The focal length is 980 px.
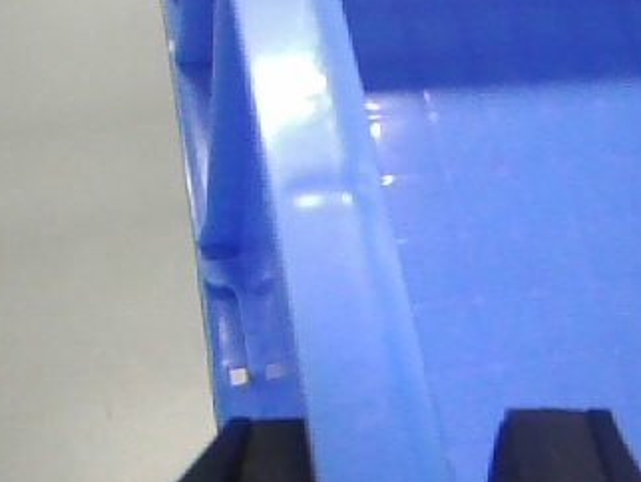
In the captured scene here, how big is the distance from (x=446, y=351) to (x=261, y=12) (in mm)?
232

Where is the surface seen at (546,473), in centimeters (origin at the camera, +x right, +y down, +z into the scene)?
(2.2, 2.3, 9.7)

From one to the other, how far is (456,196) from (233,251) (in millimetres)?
82

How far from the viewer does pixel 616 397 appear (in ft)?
0.98

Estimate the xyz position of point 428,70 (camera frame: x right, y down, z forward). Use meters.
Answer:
(0.038, -0.060, 0.342)

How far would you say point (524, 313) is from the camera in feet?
0.98

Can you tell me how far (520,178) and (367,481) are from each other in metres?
0.23

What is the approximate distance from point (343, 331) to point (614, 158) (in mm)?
254

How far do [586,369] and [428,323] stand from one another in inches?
2.68

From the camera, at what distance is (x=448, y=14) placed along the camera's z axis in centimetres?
35.4

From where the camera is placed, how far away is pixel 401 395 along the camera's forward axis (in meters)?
0.10

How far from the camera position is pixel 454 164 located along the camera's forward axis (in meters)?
0.34

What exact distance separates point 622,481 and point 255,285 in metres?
0.26

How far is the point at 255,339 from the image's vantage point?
344 millimetres

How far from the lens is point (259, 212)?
13.46 inches

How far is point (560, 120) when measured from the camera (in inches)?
13.29

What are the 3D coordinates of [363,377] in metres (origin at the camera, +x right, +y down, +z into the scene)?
(0.004, 0.013, 0.098)

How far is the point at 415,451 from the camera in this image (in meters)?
0.11
